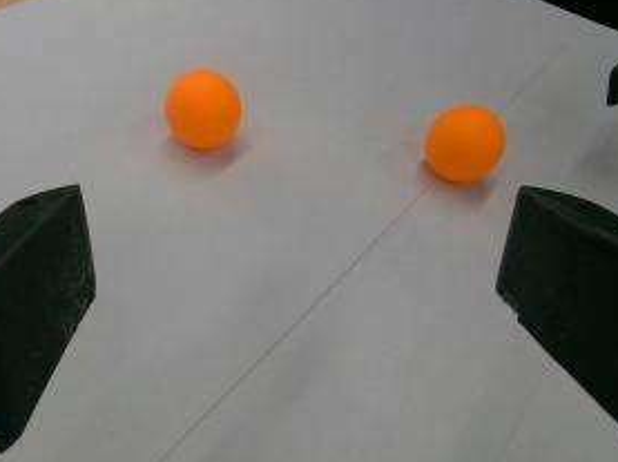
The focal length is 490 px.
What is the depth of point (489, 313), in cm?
22.0
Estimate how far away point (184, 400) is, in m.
0.182
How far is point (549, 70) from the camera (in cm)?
35.6
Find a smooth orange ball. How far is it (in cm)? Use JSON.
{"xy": [467, 130], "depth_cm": 24.3}
